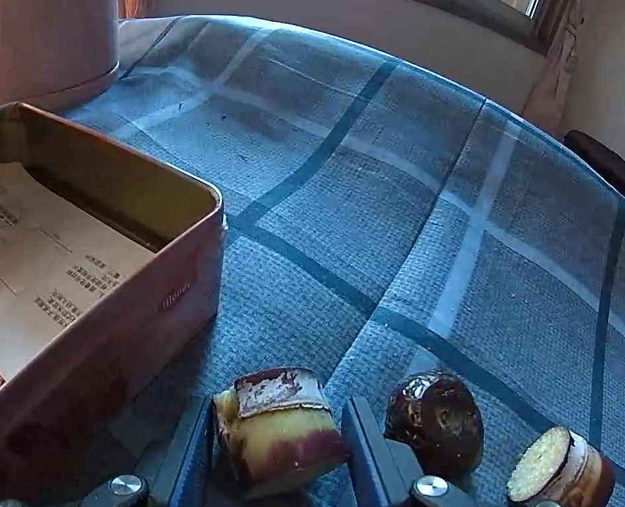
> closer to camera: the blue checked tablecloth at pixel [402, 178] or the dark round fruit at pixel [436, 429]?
the dark round fruit
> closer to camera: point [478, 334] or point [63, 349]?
point [63, 349]
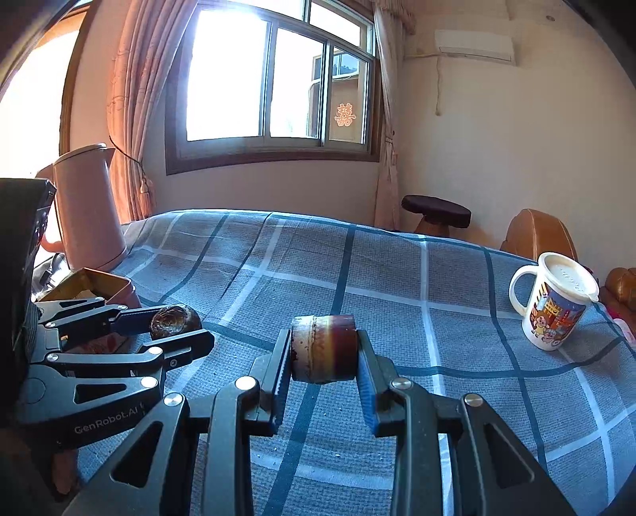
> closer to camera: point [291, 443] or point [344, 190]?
point [291, 443]
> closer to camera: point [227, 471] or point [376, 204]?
point [227, 471]
